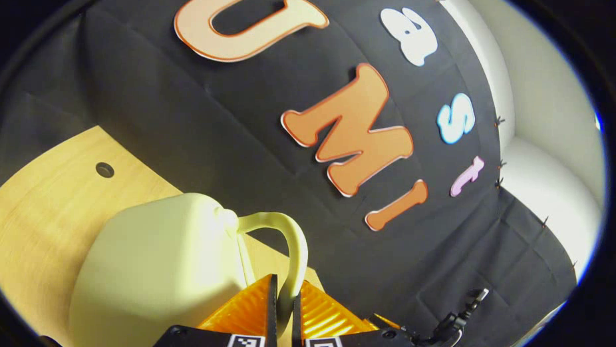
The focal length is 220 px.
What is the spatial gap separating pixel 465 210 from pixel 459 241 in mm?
175

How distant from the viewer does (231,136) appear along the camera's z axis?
528mm

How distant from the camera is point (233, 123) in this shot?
20.01 inches

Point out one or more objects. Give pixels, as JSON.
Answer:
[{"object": "suitcase lid", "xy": [154, 261]}, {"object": "wooden counter", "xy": [40, 201]}]

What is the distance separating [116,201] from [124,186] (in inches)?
3.07

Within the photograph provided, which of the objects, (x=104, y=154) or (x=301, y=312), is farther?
(x=104, y=154)

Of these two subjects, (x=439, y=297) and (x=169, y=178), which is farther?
(x=439, y=297)

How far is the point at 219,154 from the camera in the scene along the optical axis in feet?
1.798

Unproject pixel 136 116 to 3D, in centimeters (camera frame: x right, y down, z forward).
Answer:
(-44.9, -18.6, 41.4)

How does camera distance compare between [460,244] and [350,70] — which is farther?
[460,244]

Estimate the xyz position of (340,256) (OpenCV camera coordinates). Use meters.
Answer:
(0.154, 0.414, 0.871)

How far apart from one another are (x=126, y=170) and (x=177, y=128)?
0.262 meters

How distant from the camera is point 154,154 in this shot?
0.495m

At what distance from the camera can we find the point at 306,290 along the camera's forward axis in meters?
0.115

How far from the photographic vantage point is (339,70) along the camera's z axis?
0.495 meters

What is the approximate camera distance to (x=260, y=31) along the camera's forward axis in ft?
1.274

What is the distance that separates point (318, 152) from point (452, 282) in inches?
41.21

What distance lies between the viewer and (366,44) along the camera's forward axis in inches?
18.44
